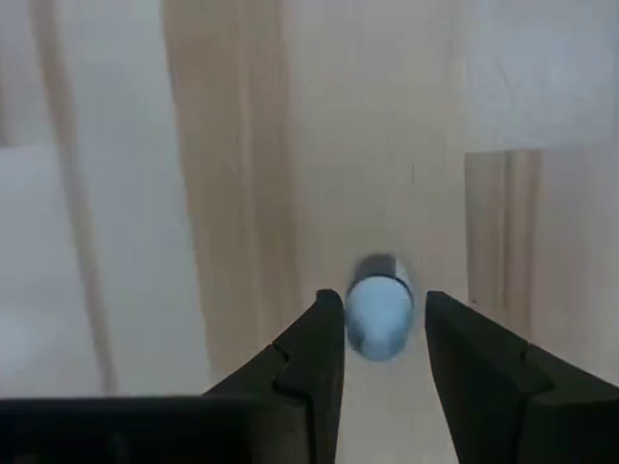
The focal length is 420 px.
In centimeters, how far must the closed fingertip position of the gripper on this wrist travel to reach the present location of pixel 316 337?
3.6

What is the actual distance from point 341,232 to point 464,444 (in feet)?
0.247

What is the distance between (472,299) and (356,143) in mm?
63

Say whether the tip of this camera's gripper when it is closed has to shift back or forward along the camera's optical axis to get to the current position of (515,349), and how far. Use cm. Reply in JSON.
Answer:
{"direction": "back", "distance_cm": 3.9}

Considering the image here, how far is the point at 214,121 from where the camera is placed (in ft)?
0.463

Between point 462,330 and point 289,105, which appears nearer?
point 462,330

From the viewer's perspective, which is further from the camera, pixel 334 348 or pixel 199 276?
pixel 199 276

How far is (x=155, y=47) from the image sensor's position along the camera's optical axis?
14.1 cm

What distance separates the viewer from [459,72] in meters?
0.122

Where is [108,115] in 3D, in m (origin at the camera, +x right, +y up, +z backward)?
(-0.068, 0.040, -0.149)

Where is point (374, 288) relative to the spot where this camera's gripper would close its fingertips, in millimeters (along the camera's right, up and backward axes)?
(-3, 5, 1)

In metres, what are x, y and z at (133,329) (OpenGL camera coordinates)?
(-0.065, -0.036, -0.162)

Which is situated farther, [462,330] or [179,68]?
[179,68]

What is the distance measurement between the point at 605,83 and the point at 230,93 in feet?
0.375

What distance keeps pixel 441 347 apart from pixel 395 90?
7.9cm

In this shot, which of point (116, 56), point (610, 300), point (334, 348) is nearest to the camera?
point (334, 348)

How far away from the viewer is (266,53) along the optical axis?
0.134 meters

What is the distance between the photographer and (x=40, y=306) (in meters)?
0.169

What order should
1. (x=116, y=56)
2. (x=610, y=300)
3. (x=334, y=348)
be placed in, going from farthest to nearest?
(x=116, y=56)
(x=610, y=300)
(x=334, y=348)

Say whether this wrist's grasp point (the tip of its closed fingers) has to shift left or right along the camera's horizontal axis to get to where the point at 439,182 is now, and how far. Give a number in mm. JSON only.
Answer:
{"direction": "right", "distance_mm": 21}

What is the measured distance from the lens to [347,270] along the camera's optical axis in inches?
5.52

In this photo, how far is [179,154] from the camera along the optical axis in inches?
5.74

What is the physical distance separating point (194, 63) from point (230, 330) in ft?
0.301

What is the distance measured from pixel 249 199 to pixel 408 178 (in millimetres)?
53

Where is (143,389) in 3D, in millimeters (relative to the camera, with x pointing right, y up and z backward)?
(-63, -61, -166)

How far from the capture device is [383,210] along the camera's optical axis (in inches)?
5.29

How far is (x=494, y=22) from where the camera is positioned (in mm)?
118
